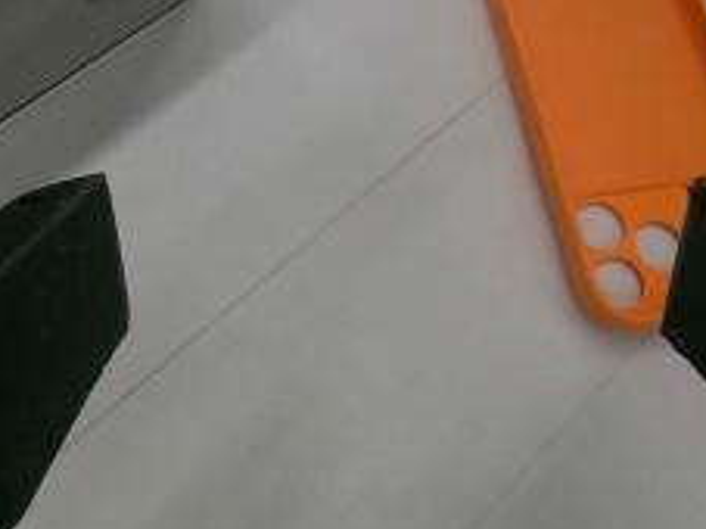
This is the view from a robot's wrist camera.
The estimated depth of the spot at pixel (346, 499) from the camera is 18.9 centimeters.
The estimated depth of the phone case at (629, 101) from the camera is 23.2 centimeters.
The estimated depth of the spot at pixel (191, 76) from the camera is 21.9 centimeters.
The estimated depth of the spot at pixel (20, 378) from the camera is 7.6 centimeters.
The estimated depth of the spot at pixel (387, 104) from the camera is 22.5 centimeters.
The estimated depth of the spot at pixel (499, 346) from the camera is 20.7 centimeters.
